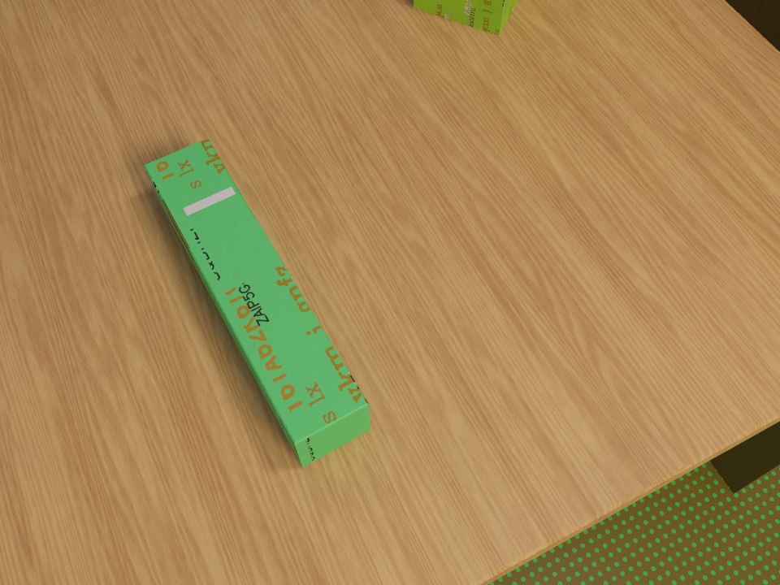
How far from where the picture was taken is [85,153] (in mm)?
497

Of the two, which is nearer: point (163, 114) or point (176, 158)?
point (176, 158)

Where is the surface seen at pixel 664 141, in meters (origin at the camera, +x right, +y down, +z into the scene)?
(0.183, -0.100, 0.500)

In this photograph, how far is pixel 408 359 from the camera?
424mm

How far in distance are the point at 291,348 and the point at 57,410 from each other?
0.138 metres

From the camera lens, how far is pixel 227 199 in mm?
429

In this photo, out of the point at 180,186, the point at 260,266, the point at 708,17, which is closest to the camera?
the point at 260,266

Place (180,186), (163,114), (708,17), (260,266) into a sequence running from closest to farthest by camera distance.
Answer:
(260,266)
(180,186)
(163,114)
(708,17)

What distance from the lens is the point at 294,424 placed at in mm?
364

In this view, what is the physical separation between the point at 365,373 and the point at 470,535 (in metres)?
0.103

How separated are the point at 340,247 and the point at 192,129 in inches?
5.51

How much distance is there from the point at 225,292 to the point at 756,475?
78.6 centimetres

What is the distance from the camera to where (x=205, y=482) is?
390 mm

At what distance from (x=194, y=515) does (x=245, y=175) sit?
21.7 cm

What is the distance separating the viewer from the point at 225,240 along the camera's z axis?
0.415 m

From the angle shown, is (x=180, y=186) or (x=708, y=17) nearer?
(x=180, y=186)

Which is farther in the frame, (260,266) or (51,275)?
(51,275)

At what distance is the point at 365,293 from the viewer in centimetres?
44.4

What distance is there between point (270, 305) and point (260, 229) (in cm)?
4.9

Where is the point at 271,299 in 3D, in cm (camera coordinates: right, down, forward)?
(-6.3, 0.4, 39.7)

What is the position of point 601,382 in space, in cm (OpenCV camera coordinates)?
(11.7, 5.0, 41.7)

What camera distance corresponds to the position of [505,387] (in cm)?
41.5

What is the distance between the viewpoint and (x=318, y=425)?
36.3cm
